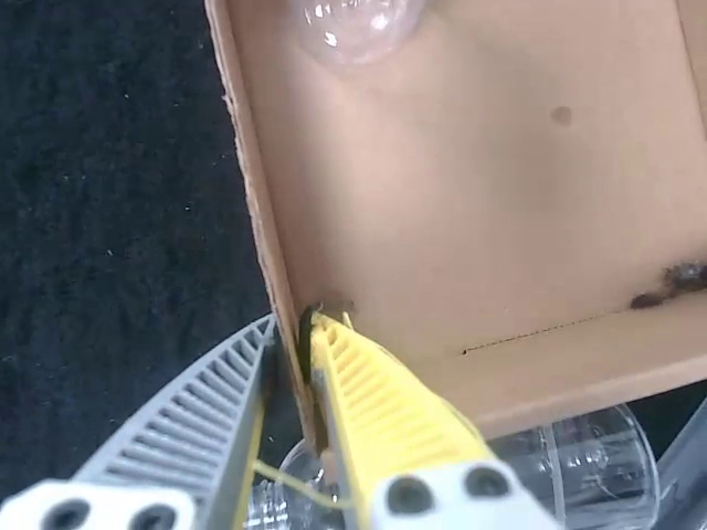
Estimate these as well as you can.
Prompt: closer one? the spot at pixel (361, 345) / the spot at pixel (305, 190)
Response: spot at pixel (361, 345)

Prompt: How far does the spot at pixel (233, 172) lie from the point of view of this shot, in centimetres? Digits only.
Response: 16.0

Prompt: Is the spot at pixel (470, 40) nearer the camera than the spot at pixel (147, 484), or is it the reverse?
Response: spot at pixel (147, 484)

